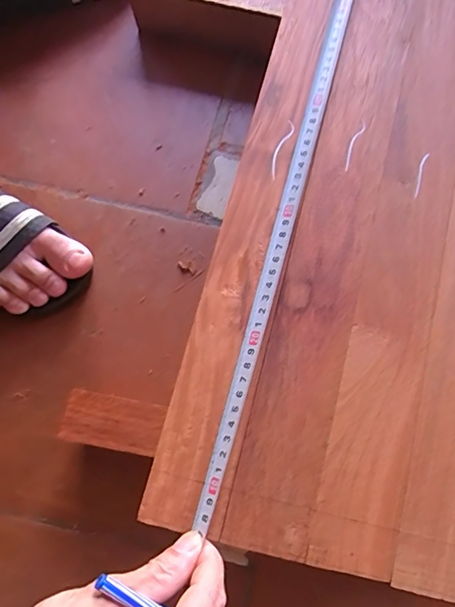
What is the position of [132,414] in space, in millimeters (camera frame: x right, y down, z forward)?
(-73, 89, 345)

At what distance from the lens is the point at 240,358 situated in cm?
29.6

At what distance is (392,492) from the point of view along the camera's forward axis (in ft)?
0.847

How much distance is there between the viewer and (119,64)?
520 mm

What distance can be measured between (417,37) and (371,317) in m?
0.239

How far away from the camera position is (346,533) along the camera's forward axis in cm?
25.3

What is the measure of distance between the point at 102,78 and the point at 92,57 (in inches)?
1.15

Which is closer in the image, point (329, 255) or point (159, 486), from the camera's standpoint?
point (159, 486)

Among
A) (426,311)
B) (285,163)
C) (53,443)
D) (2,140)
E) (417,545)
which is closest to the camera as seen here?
(417,545)

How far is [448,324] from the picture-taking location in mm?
285

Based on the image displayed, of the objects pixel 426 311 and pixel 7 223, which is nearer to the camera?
pixel 426 311

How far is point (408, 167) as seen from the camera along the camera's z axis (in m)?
0.326

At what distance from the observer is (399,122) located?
338 mm

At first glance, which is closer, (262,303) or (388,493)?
(388,493)

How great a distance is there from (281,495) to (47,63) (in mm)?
531

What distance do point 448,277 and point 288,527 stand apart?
20.3cm

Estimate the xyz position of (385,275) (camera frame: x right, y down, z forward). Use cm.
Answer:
(11.5, -1.9, 30.4)

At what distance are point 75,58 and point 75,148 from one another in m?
0.115

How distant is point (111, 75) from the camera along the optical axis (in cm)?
51.9

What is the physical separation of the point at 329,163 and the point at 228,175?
0.153m

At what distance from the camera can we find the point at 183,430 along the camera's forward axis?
28.6 cm

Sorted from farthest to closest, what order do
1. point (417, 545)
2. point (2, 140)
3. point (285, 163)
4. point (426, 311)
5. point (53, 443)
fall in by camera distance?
point (2, 140), point (53, 443), point (285, 163), point (426, 311), point (417, 545)

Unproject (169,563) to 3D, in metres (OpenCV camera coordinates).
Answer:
(-0.033, 0.150, 0.242)
